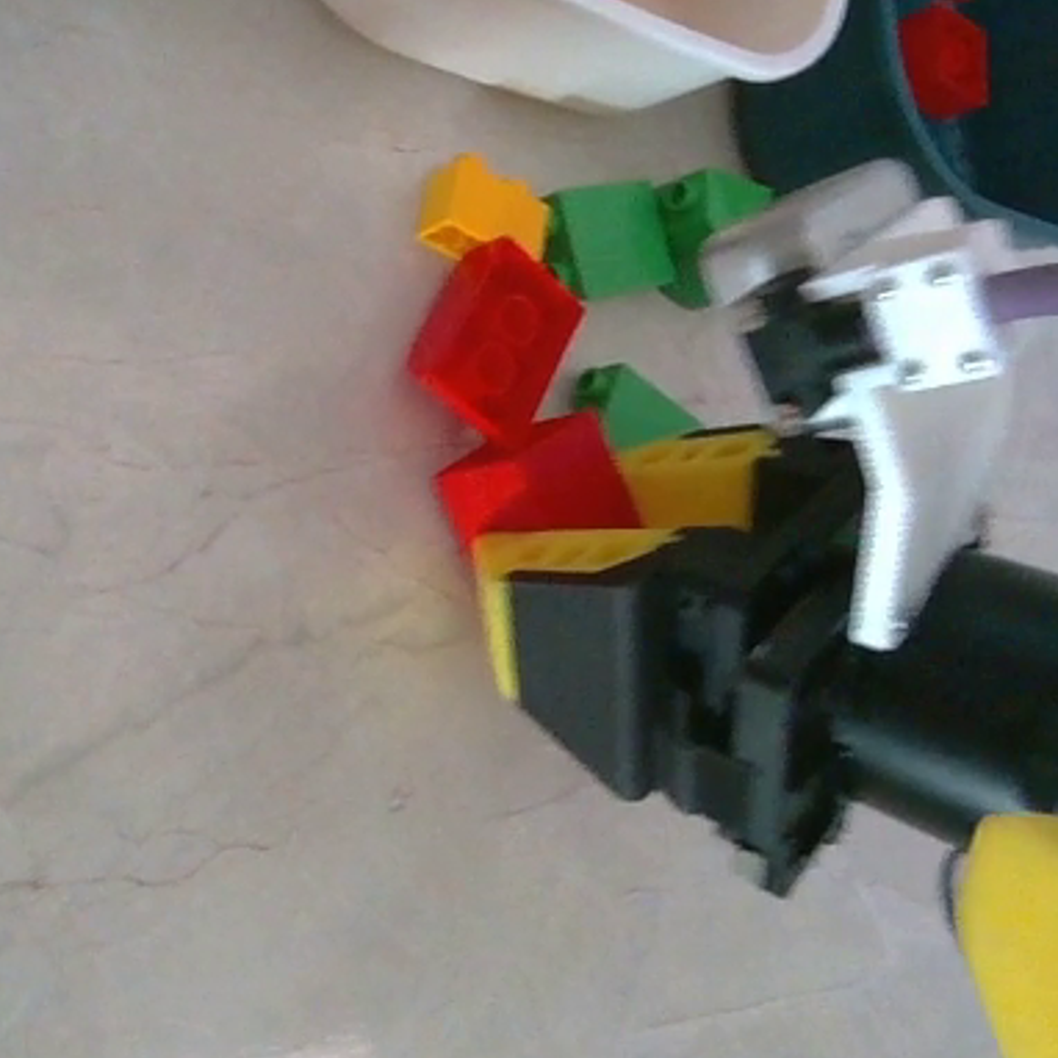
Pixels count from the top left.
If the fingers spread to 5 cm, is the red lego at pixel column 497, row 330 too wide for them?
Nope.
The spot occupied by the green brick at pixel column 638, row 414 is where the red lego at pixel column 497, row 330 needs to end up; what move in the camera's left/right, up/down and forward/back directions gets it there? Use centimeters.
4.3 right, 1.9 down, 3.4 forward
